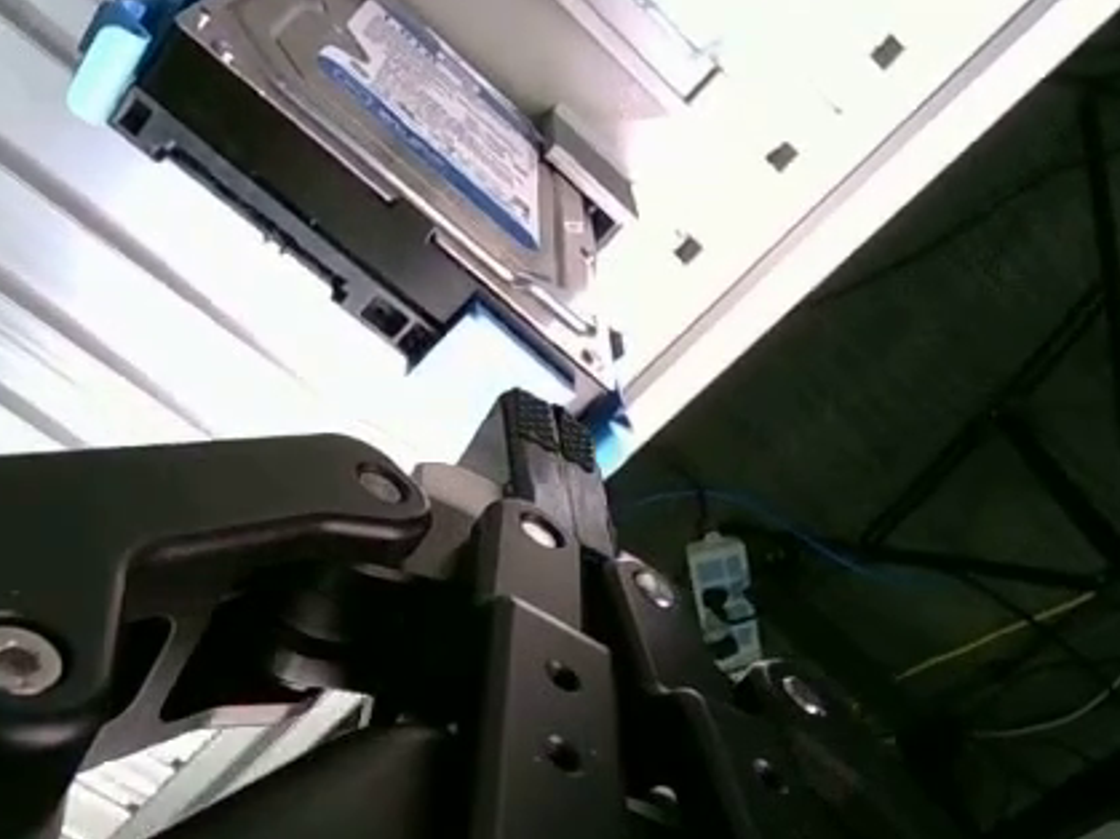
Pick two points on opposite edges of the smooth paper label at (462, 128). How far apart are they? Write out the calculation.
Real span ~ 5.7 cm
Edges: (345, 27), (535, 191)
Apparent span = sqrt((535 - 345)**2 + (191 - 27)**2) = 251 px
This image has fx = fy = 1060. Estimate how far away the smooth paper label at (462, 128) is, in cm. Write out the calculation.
Distance = focal length * real span / apparent span = 1060 * 5.7 / 251 = 24.1 cm
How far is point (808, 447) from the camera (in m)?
1.308
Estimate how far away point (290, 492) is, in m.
0.105
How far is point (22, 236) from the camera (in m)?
0.351
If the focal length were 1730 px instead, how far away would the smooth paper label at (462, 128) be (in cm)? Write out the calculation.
Distance = focal length * real span / apparent span = 1730 * 5.7 / 251 = 39.3 cm
